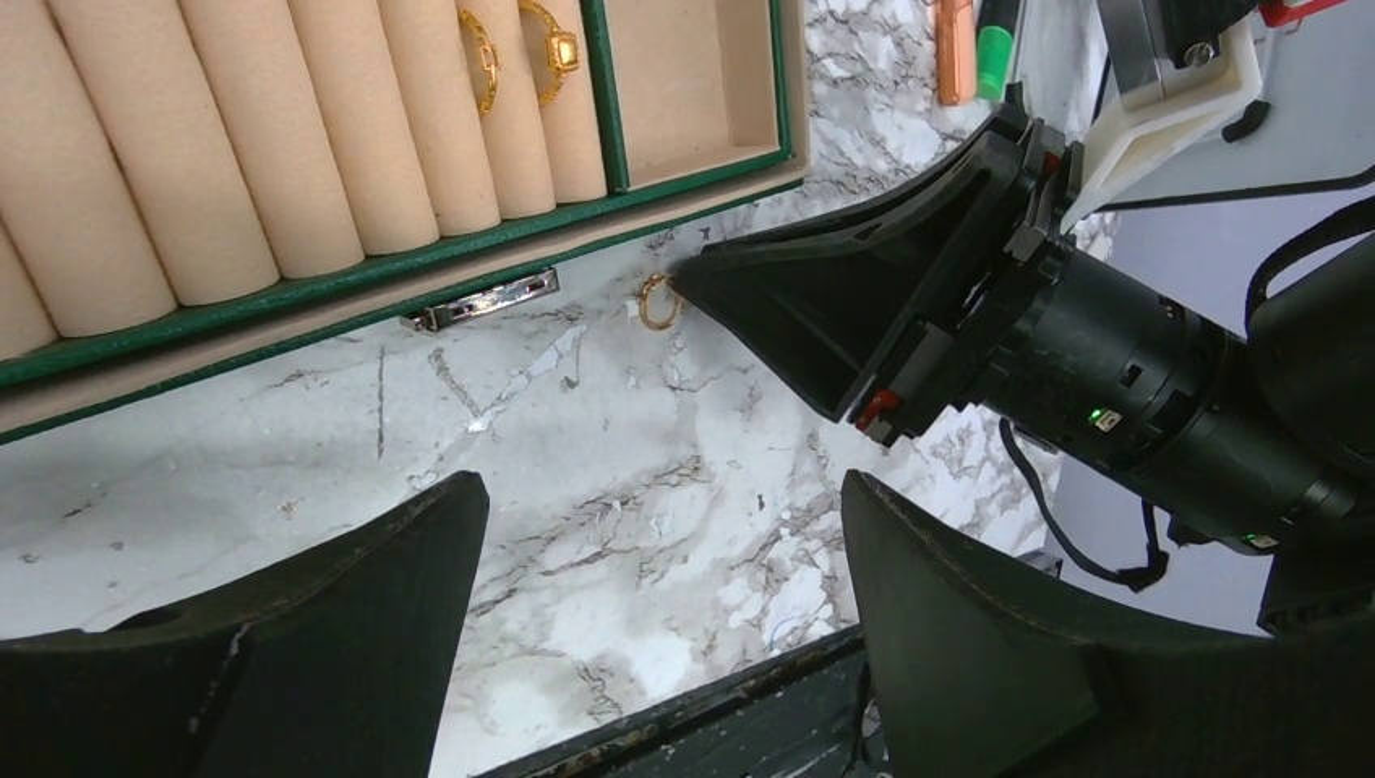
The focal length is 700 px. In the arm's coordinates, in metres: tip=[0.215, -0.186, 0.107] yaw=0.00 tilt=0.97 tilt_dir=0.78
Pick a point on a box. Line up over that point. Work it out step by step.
Box: pixel (685, 174)
Where the gripper would land: (439, 404)
Gap right in the image: about 0.046 m
Gap up in the image: about 0.066 m
Image right, in the arm's axes = (cos(yaw), sin(yaw)) = (cos(0.00), sin(0.00)) = (1.000, 0.000)
Image up, in the arm's axes = (-sin(yaw), cos(yaw)) = (0.000, 1.000)
Move = gap right * image right + gap up * image up = 0.046 * (1.000, 0.000) + 0.066 * (0.000, 1.000) = (0.046, 0.066) m
New position = tip + move = (0.215, -0.186) + (0.046, 0.066) = (0.261, -0.120) m
Length of the move = sqrt(0.046^2 + 0.066^2) = 0.080 m
Lined up already (within 0.02 m)? 0.080 >= 0.02, so no
